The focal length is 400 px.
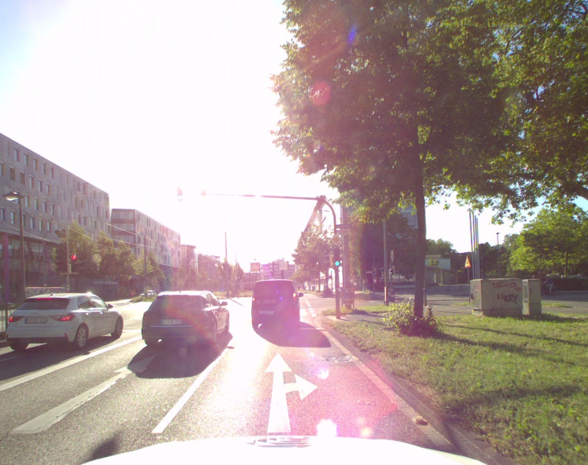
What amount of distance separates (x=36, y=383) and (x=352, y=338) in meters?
6.82

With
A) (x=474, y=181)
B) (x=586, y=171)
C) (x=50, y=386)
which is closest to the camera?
(x=50, y=386)

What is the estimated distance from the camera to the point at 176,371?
6934mm

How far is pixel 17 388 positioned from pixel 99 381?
116cm

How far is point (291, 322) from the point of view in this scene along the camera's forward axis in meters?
14.1

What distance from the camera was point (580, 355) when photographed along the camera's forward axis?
23.8 feet

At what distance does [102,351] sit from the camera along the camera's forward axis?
9.11 meters

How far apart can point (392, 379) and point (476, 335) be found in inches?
215

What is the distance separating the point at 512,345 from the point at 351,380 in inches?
146

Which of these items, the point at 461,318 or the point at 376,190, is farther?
the point at 461,318

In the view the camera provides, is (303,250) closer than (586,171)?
No

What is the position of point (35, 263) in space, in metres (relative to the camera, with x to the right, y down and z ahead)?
(-50.99, 6.06, 75.77)

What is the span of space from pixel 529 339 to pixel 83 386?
9.14 metres

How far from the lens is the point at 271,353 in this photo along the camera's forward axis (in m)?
8.78

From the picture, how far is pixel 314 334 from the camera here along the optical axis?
1229cm

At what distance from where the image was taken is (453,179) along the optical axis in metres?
9.08

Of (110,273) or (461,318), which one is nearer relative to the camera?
(461,318)

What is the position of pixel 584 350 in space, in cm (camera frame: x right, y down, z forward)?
(552, 224, 773)

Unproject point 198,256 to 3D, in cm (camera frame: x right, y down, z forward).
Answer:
(-1565, 394, 6407)

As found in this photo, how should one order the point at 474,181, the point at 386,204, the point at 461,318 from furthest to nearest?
the point at 461,318 → the point at 386,204 → the point at 474,181

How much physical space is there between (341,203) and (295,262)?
5611 cm

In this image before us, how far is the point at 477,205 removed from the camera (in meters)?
29.0

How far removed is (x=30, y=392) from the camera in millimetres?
5482
